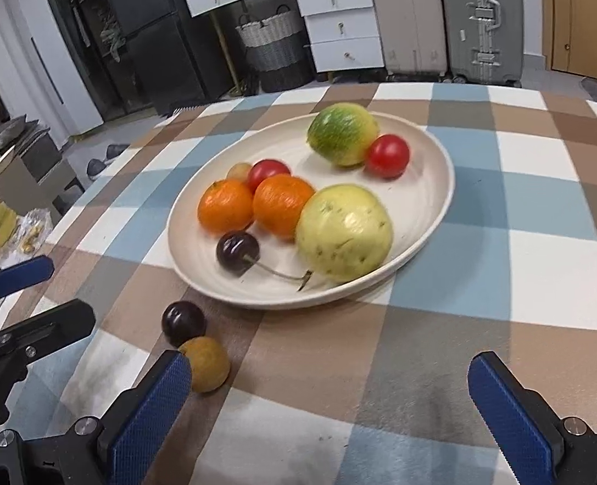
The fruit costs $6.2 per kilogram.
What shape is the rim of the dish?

Oval

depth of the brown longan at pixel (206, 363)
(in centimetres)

16.8 cm.

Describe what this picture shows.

A gripper is reaching over a table with a checked cloth, where a pale dish holds assorted fruit and two more small round fruits lie beside it.

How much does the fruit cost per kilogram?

The fruit costs $6.2 per kilogram.

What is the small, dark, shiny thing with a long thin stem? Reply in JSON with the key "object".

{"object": "cherry"}

